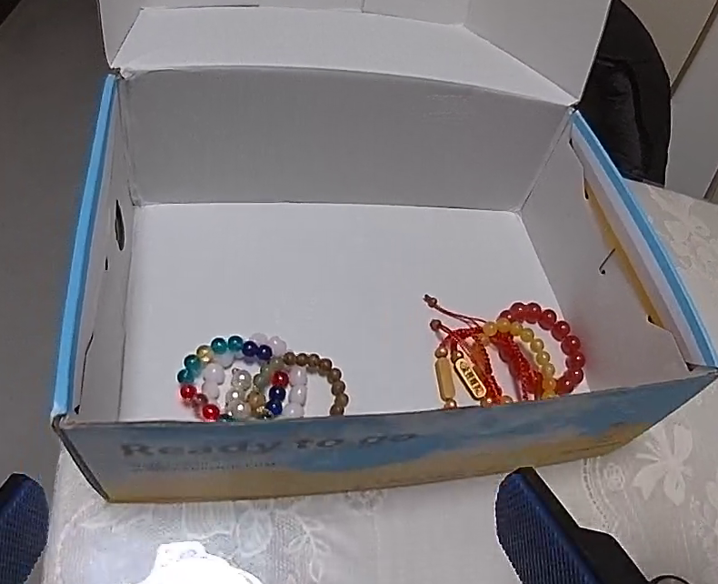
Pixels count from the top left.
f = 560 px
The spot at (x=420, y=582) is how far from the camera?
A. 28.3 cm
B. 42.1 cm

A. 28.3 cm

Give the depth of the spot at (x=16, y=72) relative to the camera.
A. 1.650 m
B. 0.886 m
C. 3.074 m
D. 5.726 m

A. 1.650 m

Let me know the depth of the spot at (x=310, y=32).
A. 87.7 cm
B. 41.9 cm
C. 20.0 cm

B. 41.9 cm

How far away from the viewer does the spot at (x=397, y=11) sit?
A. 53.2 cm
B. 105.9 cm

A. 53.2 cm

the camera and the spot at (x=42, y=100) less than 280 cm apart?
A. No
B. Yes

B. Yes

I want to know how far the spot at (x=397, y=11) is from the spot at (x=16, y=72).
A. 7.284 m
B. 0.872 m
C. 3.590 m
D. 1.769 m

D. 1.769 m

